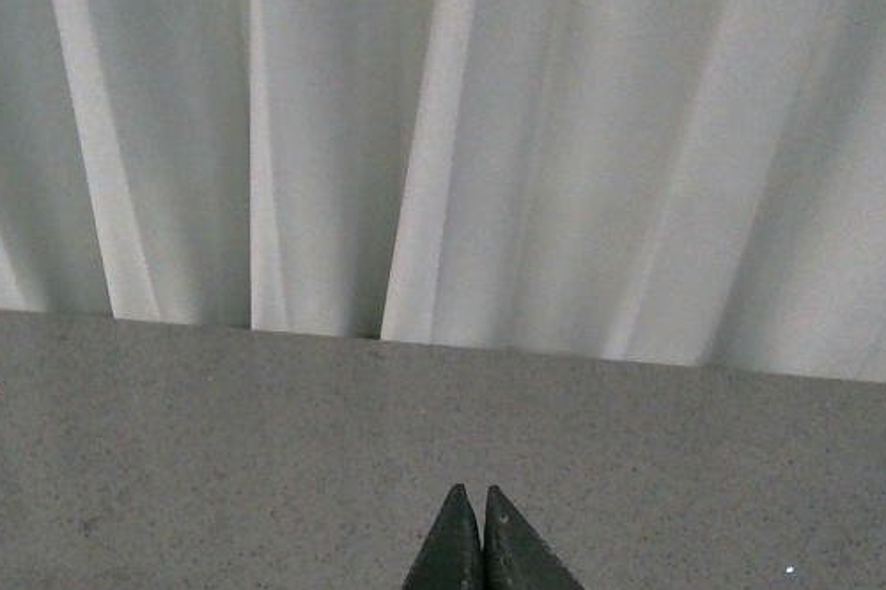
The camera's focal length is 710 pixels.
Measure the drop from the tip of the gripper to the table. Approximately 0.261 metres
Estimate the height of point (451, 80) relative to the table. Approximately 0.234 metres
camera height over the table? Approximately 0.334 metres
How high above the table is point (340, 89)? Approximately 0.219 metres
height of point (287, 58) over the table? Approximately 0.243 metres
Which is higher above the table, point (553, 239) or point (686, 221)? Point (686, 221)
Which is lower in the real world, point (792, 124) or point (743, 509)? Point (743, 509)
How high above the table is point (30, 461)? Approximately 0.000 metres
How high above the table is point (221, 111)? Approximately 0.191 metres
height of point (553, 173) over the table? Approximately 0.162 metres
